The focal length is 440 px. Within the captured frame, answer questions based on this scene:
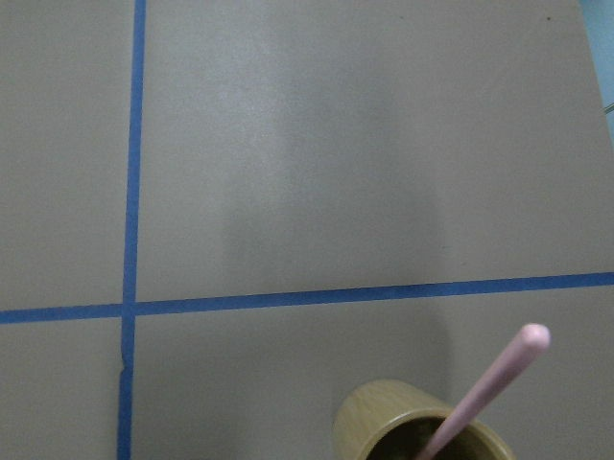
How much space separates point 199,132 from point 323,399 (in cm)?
23.4

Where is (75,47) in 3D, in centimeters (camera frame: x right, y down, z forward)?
(-20.3, -15.8, 38.6)

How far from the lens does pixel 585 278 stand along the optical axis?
1.136ft

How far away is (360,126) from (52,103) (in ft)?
0.854

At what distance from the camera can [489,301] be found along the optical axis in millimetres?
342

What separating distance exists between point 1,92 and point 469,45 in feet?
1.330

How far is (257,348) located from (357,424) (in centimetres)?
11.6

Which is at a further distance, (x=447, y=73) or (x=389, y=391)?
(x=447, y=73)

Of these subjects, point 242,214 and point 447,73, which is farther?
point 447,73

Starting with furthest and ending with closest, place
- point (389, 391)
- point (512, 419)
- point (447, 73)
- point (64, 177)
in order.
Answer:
point (447, 73) → point (64, 177) → point (512, 419) → point (389, 391)

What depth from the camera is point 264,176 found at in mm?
362

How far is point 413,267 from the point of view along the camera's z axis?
348mm

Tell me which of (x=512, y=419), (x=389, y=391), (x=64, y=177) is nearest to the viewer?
(x=389, y=391)

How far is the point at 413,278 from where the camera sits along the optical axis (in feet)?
1.134

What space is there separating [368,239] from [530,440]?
187mm

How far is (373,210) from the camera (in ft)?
1.171

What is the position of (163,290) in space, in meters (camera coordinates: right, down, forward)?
(-0.111, 0.048, 0.342)

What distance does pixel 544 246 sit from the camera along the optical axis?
35.2 cm

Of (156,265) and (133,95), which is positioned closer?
(156,265)

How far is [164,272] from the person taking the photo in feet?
1.131

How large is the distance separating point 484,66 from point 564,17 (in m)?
0.092

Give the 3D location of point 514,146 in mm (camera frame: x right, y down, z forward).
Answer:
(172, -69, 369)

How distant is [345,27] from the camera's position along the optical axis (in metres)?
0.392
